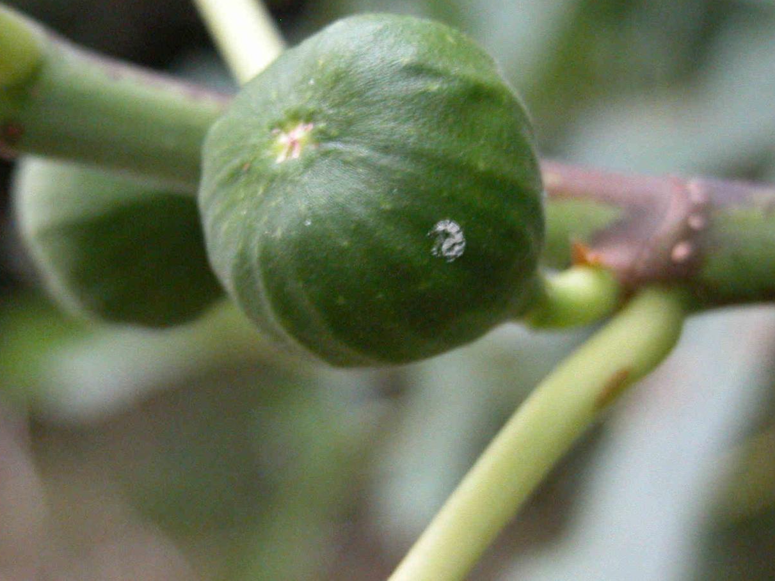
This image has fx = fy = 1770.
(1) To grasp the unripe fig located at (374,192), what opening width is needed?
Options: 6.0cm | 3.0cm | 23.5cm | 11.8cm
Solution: 3.0cm
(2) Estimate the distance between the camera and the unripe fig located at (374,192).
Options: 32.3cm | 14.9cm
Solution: 14.9cm
